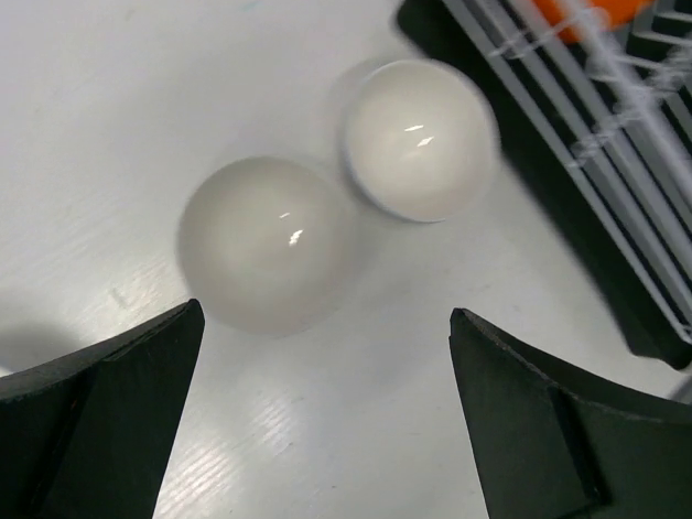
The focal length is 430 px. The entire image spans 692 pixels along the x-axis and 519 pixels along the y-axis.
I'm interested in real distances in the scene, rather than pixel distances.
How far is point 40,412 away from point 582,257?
0.409 metres

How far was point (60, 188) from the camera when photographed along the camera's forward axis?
11.67 inches

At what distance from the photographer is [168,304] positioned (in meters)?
0.312

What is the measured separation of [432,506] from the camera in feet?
1.183

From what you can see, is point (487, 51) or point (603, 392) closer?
point (603, 392)

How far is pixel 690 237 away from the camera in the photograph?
379 mm

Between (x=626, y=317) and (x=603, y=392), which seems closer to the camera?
(x=603, y=392)

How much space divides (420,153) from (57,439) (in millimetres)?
318

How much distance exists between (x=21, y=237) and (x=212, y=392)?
0.555 ft

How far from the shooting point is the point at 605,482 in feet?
0.203

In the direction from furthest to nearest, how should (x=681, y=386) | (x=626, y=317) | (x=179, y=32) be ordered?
1. (x=681, y=386)
2. (x=626, y=317)
3. (x=179, y=32)

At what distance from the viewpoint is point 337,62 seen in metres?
0.356

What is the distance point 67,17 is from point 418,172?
0.279 metres

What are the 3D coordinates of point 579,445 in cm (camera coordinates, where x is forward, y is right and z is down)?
(6.8, 3.7, 3.0)

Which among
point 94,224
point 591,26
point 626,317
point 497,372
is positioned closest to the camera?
point 497,372

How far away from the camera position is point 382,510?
349mm

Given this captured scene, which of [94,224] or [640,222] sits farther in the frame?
[640,222]

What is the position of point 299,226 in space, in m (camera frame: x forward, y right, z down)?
(0.322, -0.035, -0.025)

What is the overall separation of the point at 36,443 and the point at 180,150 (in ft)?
0.931

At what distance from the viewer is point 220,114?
0.328m

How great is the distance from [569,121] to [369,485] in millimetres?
335

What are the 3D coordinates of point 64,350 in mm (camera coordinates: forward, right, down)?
(292, -194, 63)

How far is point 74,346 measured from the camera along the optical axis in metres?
0.294
